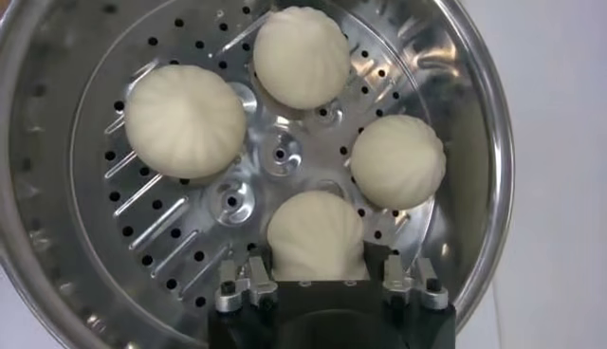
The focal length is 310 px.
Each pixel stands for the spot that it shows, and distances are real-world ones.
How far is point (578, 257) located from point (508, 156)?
0.40 m

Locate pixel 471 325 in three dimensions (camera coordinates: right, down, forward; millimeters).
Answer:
(227, 198, 423)

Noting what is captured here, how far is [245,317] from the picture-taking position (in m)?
0.14

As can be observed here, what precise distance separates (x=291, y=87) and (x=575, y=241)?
51.4 cm

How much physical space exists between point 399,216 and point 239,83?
0.17 m

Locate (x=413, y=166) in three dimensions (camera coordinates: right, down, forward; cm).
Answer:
(7.6, -1.0, 22.1)

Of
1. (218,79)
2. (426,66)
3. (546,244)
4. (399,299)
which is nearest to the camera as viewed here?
(399,299)

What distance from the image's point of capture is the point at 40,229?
0.16 metres

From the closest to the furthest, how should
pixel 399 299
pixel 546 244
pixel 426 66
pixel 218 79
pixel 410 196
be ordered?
pixel 399 299 → pixel 218 79 → pixel 410 196 → pixel 426 66 → pixel 546 244

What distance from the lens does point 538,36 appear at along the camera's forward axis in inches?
18.80

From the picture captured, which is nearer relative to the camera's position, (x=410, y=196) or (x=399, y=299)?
(x=399, y=299)

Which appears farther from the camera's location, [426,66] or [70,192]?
[426,66]

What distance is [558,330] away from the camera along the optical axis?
1.456 feet

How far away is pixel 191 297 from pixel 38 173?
0.385 ft

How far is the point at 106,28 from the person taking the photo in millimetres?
209

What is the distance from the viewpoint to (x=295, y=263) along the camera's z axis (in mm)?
213

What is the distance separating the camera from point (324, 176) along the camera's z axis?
24.5cm

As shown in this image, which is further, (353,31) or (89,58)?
(353,31)

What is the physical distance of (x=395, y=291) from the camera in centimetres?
15.0

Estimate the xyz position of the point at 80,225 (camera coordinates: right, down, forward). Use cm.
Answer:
(-14.3, 2.8, 19.5)

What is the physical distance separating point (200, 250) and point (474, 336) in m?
0.40

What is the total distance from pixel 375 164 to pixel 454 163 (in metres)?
0.06

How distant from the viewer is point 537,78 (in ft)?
1.57
